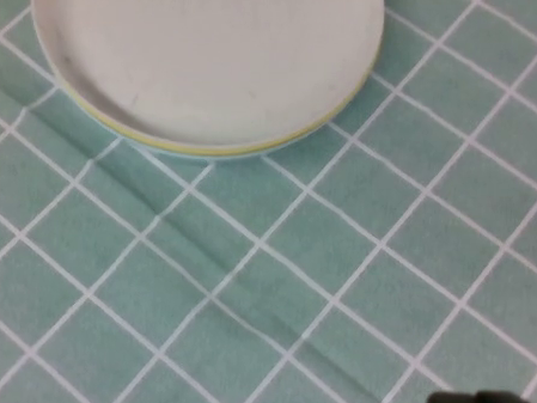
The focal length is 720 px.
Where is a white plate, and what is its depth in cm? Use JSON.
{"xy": [211, 37], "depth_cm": 42.6}
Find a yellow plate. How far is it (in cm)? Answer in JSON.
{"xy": [217, 146], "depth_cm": 37.9}
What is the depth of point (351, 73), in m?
0.406
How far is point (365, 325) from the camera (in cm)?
36.9
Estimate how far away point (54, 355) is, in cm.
35.8
